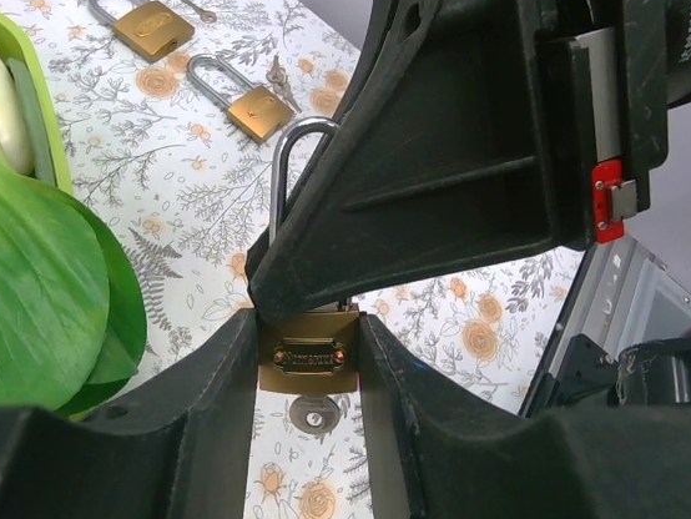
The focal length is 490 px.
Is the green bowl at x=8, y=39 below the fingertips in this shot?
No.
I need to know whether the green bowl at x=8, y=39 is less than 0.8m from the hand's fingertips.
yes
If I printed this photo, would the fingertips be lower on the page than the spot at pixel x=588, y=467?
No.
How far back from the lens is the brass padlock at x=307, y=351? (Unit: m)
The brass padlock at x=307, y=351 sits about 0.140m away.
